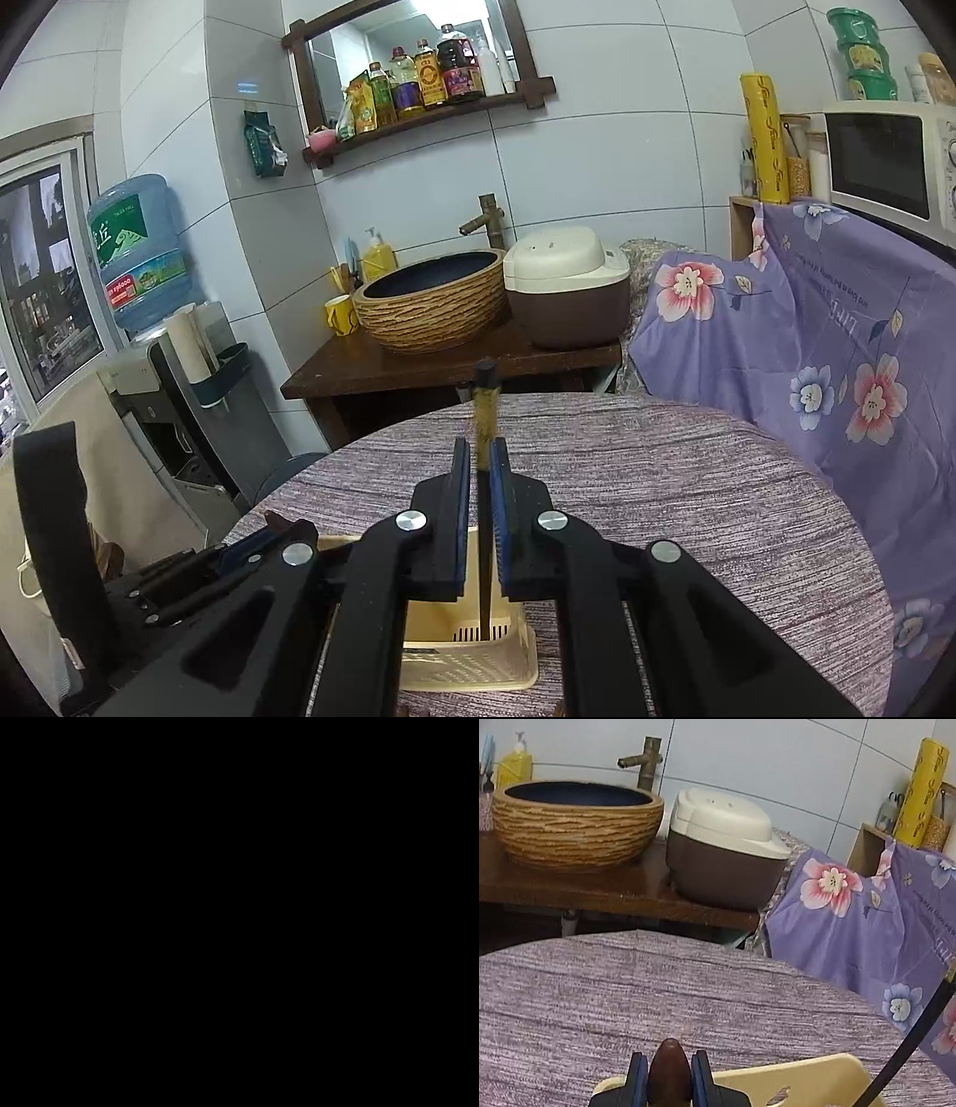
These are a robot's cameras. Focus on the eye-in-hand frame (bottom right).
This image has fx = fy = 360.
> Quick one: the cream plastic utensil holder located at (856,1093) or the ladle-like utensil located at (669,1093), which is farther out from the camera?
the cream plastic utensil holder
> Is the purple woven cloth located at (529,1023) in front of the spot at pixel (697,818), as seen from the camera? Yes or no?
yes
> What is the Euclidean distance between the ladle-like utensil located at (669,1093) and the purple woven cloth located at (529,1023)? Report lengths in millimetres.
approx. 284 mm
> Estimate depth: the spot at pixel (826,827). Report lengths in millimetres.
approx. 1181 mm
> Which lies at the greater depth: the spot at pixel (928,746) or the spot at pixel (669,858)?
the spot at pixel (928,746)
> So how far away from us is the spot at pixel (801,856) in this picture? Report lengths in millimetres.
approx. 819 mm
